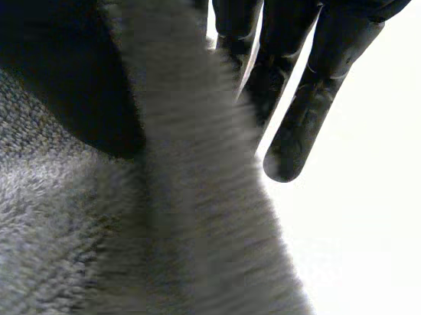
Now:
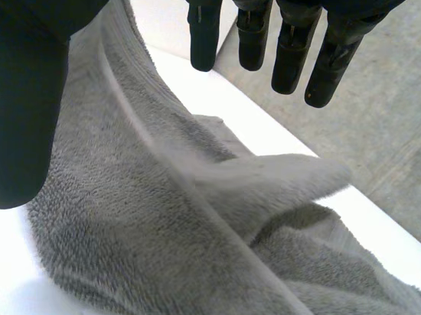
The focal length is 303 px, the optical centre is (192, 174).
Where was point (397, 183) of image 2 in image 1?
out of view
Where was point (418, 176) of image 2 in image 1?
out of view
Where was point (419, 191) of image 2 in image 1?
out of view
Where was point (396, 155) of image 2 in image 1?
out of view
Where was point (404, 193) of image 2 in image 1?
out of view
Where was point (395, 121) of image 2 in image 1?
out of view
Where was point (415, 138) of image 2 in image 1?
out of view
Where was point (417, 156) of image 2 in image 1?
out of view
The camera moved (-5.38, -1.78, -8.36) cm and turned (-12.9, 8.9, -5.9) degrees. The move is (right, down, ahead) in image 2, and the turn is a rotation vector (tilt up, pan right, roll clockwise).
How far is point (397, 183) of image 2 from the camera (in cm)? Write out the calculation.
In image 1: out of view, so can't triangulate
Depth by eye: about 55.4 cm
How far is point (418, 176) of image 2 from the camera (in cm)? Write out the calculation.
In image 1: out of view, so can't triangulate
Depth by eye: about 53.1 cm
